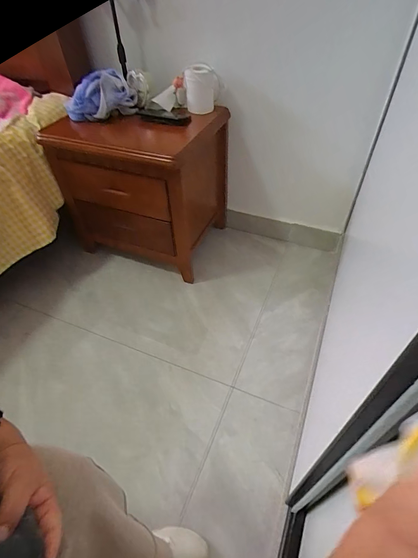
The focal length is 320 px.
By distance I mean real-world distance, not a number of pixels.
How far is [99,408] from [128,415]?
0.275ft

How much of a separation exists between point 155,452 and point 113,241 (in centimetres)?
70.6

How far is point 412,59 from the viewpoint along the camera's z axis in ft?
2.797

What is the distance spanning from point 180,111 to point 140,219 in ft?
1.185

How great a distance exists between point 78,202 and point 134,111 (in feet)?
1.132

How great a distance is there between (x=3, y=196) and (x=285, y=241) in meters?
0.992

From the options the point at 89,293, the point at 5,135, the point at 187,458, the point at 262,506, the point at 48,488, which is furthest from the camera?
the point at 89,293

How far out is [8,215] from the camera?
952 millimetres

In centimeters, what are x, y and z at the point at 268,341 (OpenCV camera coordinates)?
(18.9, 19.9, 100.8)

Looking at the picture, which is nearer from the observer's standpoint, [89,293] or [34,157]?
[34,157]

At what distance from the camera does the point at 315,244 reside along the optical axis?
1262 millimetres

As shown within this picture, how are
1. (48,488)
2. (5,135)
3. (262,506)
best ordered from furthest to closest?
(5,135)
(262,506)
(48,488)

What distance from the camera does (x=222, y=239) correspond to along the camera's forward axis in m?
1.323

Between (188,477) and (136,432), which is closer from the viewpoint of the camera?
(188,477)

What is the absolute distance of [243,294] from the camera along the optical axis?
1132mm

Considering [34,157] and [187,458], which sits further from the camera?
[34,157]

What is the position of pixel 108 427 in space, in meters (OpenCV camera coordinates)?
(-0.266, 0.393, 0.839)

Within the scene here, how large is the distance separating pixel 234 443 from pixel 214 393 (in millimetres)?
138

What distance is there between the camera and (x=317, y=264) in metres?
1.217

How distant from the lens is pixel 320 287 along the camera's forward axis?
44.80 inches

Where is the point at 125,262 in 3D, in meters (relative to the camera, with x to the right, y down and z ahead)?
(-0.322, -0.064, 1.218)

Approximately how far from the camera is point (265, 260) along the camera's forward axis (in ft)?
4.092

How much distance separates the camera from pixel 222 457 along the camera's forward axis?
785mm
